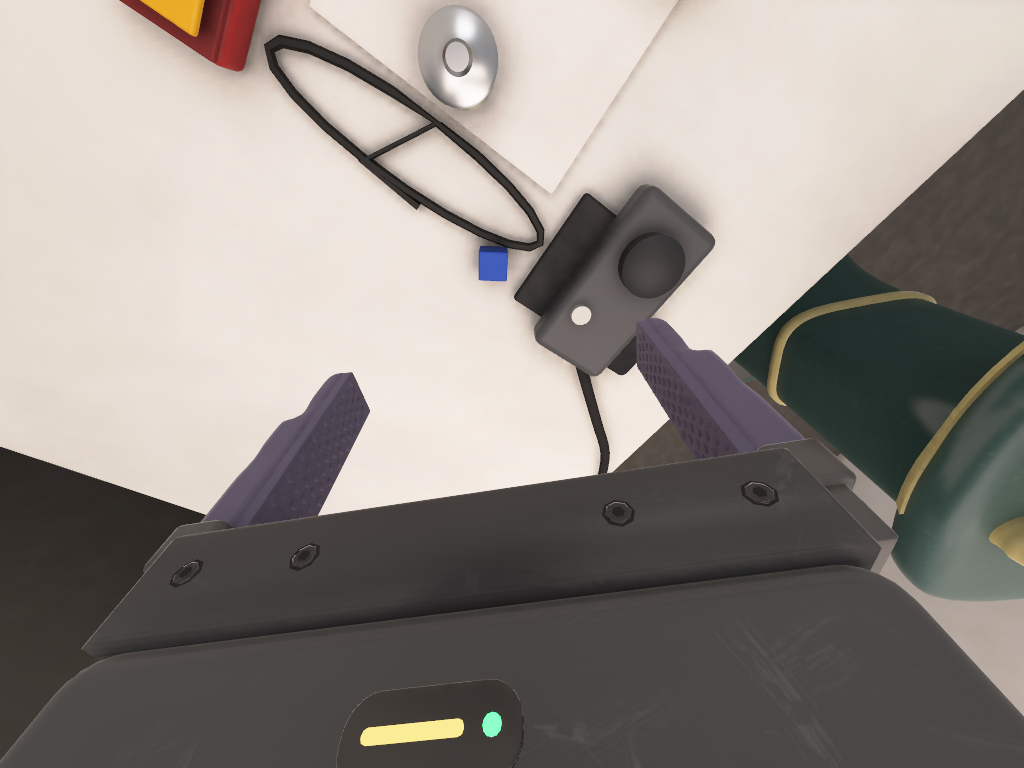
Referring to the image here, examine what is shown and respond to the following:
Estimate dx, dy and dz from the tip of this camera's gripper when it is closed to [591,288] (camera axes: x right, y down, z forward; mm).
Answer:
(101, -107, 301)

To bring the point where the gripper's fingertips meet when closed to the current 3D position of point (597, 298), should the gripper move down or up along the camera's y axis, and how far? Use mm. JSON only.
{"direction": "up", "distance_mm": 97}

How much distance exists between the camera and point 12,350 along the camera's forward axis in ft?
1.710

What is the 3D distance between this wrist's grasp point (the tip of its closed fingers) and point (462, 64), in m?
0.323

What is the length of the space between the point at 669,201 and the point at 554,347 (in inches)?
8.07

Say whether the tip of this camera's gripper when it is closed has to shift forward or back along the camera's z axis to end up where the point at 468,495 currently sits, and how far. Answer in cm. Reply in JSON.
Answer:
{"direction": "back", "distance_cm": 8.6}

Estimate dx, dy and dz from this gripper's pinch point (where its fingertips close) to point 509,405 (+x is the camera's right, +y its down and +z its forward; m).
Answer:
(0.003, 0.039, 0.440)

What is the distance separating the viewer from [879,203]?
456 millimetres

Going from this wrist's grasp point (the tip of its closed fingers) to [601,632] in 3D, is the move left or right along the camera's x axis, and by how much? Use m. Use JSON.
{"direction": "right", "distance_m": 0.017}

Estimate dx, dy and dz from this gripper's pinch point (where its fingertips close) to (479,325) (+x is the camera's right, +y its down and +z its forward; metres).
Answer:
(-0.038, -0.074, 0.369)

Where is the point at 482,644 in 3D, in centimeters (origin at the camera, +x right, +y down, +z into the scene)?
(-0.3, 3.1, 4.5)

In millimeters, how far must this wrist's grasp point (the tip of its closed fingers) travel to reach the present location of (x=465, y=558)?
101

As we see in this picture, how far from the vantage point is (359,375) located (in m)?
0.557

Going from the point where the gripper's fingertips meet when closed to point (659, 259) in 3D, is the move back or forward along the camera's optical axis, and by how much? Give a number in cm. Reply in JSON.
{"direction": "forward", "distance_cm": 25.9}

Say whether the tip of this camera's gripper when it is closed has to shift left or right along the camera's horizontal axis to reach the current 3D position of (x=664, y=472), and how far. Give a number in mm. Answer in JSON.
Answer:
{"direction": "right", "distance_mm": 32}

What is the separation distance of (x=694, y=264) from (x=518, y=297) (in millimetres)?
211

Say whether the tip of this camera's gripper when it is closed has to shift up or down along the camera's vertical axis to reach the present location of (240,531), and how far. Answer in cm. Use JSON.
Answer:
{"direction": "down", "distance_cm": 3.3}

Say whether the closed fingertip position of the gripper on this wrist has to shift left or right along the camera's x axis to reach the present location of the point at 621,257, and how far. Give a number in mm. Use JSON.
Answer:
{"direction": "right", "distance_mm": 130}

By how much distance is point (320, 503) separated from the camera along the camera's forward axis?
0.116 m

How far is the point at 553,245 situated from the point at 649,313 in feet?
0.474
